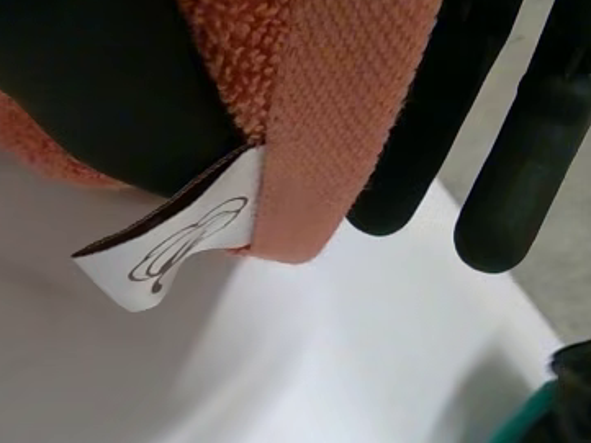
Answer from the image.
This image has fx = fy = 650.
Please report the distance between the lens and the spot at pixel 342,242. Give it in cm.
38.8cm.
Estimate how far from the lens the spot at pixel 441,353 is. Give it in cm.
39.9cm.
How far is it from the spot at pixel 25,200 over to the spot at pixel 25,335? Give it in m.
0.054m.
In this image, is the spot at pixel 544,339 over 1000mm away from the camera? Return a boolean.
False
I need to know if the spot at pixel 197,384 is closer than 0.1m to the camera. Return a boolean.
False
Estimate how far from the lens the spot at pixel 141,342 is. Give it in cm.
22.3cm.
